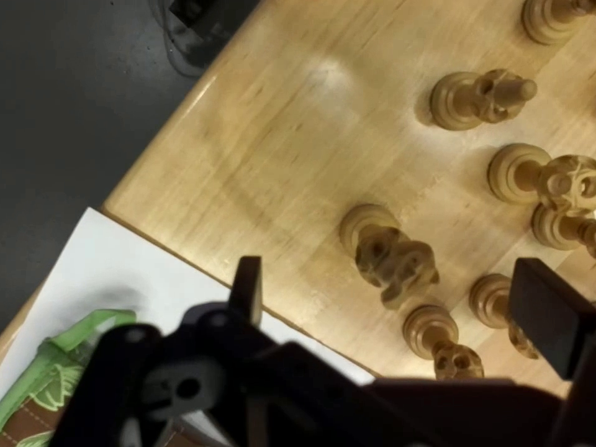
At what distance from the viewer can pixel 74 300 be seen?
9.57 inches

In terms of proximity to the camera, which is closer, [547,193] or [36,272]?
[547,193]

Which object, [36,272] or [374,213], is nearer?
[374,213]

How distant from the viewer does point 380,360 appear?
0.25 meters

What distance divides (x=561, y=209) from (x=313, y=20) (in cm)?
14.0

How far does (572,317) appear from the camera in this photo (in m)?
0.12

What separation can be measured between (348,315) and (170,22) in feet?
3.72

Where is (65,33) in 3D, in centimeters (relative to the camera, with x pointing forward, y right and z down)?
(116.8, -59.1, -48.5)

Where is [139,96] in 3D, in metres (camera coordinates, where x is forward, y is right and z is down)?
(1.209, -0.419, -0.336)

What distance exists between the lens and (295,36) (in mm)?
220

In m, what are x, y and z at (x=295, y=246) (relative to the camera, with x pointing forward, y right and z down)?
(0.240, -0.001, 0.012)

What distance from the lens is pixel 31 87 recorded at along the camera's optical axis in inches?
47.09

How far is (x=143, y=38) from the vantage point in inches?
46.24

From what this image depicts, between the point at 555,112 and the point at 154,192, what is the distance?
206 millimetres

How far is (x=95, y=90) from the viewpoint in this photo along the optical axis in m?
1.20

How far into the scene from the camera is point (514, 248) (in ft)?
0.78

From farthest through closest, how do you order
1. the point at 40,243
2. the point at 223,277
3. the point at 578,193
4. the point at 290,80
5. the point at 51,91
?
1. the point at 40,243
2. the point at 51,91
3. the point at 223,277
4. the point at 290,80
5. the point at 578,193

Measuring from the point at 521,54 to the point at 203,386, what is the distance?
8.25 inches

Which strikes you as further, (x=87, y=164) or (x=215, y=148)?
(x=87, y=164)

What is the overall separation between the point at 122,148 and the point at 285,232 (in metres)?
1.12

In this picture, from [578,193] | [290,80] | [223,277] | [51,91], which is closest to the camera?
[578,193]

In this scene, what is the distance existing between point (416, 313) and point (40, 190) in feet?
4.20

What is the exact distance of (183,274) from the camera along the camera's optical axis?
243mm
